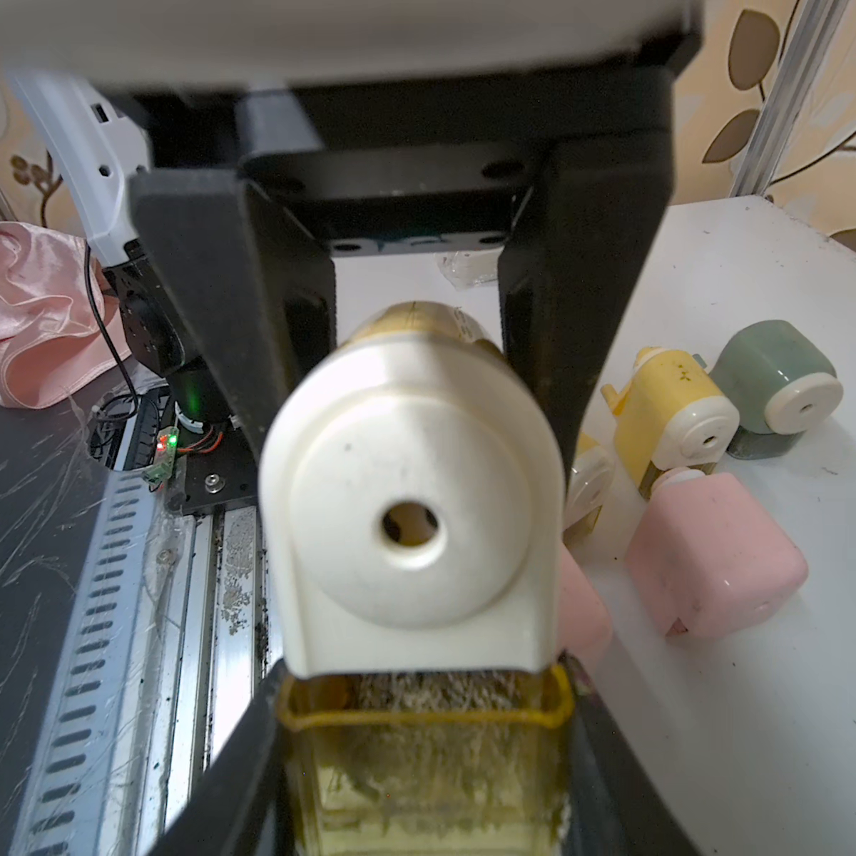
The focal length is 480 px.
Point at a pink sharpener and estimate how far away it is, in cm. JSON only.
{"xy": [715, 563], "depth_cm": 23.6}
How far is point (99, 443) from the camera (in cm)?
38.9
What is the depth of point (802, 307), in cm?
51.1
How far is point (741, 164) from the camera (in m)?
0.713
